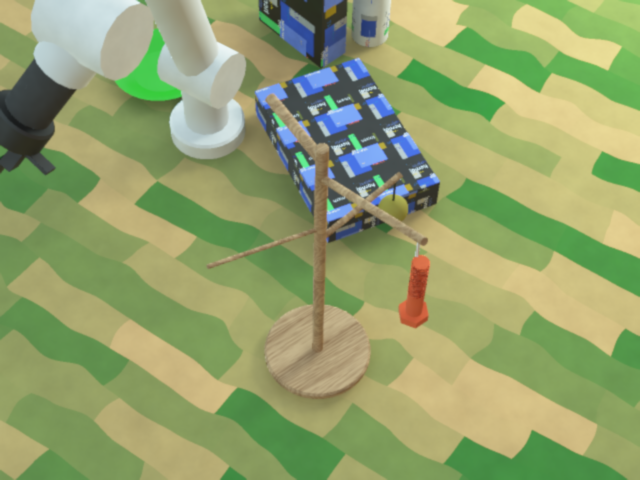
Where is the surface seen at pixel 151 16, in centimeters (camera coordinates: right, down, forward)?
(-19.4, -25.7, 130.5)

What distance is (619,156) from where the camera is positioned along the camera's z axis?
1881mm

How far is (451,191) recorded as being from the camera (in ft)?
6.01

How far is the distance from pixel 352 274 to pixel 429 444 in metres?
0.30

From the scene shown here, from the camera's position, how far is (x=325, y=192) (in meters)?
1.34

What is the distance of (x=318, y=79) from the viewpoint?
6.217ft

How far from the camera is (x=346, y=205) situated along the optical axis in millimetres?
1741

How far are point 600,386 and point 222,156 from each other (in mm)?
703

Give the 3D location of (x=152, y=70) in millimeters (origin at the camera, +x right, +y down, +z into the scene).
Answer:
(-292, -296, 1976)

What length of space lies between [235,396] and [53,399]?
0.845ft

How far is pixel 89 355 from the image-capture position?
1648mm

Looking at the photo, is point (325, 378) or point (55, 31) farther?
point (325, 378)

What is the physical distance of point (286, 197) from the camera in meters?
1.82

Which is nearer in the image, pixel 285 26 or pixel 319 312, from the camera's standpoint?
pixel 319 312

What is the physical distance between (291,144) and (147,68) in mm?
339

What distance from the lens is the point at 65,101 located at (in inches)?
52.98

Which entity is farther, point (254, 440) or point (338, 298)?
point (338, 298)
